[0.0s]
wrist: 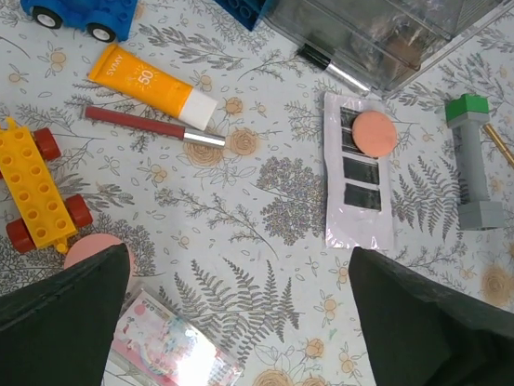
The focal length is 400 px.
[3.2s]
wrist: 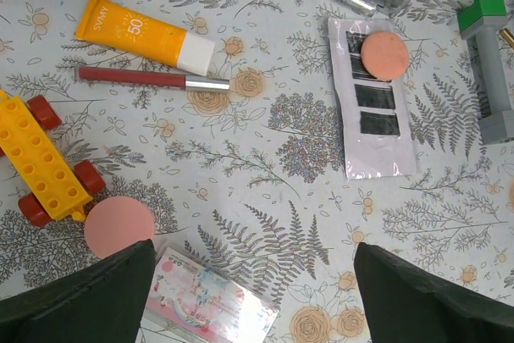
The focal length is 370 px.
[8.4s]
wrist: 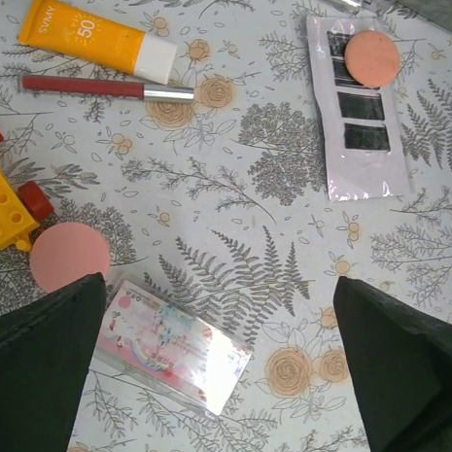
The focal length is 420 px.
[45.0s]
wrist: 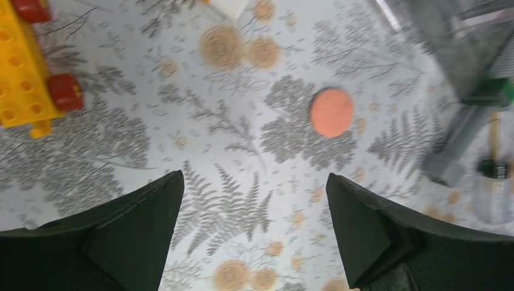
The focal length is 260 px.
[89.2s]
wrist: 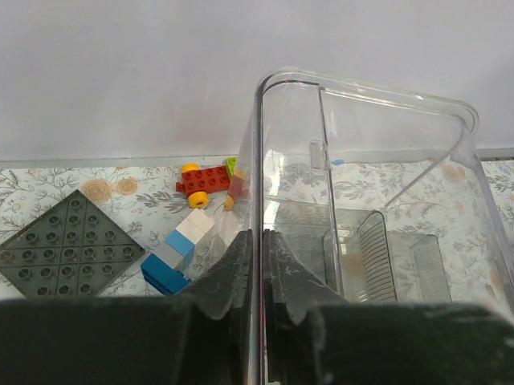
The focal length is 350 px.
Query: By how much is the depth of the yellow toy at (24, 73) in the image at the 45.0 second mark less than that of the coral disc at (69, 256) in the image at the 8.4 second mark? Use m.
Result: 0.123 meters
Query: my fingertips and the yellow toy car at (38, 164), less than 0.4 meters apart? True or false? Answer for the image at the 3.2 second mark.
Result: true
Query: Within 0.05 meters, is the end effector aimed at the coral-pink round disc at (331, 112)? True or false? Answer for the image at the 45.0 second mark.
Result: false
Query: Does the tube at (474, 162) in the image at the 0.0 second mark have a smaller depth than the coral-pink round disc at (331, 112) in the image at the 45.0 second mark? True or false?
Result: false
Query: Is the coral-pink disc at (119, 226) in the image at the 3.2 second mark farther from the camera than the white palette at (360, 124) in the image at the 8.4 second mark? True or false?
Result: false
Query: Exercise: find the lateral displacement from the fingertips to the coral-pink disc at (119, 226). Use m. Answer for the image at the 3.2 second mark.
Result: 0.111 meters to the left
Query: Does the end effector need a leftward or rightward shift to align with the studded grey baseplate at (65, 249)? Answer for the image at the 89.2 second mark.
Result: left
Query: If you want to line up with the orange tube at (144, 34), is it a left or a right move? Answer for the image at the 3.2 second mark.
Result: left
